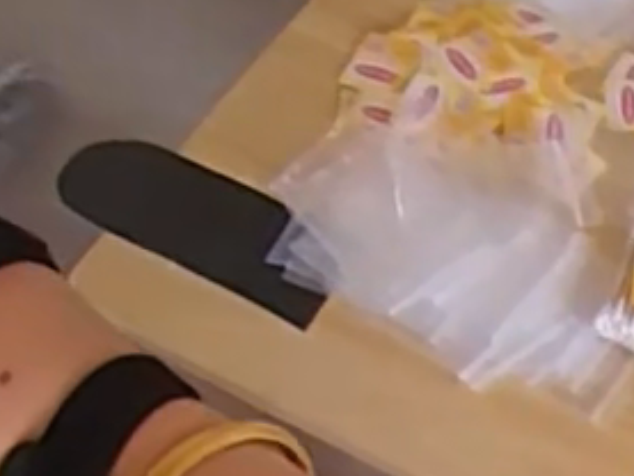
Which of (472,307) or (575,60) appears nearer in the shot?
(472,307)

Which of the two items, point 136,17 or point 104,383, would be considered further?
point 136,17

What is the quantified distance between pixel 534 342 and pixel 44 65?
0.961 m

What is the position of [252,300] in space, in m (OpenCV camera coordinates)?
(-0.032, 0.032, 0.696)

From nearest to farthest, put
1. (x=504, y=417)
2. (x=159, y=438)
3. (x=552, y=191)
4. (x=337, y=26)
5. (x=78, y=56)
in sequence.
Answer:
(x=159, y=438), (x=504, y=417), (x=552, y=191), (x=337, y=26), (x=78, y=56)

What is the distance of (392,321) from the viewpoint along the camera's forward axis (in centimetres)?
67.4

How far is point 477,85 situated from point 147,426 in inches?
18.05

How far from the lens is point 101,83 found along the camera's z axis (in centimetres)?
149.1

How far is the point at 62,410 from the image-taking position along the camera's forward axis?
0.359 m

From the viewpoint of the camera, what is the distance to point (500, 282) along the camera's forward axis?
67.4cm

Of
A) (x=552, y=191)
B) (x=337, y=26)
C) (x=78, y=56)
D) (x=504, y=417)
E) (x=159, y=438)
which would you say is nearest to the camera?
(x=159, y=438)

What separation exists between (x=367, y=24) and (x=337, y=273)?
0.193m

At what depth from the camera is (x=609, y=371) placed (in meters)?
0.665

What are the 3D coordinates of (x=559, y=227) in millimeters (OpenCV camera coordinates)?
(123, -5, 690)

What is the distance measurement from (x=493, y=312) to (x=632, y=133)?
16.0 cm

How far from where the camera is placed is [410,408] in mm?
660

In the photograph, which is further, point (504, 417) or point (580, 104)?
point (580, 104)

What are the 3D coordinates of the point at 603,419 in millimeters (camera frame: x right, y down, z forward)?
(137, 87, 649)

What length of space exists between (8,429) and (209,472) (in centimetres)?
5.6

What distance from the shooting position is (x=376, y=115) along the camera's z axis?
2.495ft

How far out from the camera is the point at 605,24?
78.9cm

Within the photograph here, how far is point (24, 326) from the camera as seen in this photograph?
1.228 feet
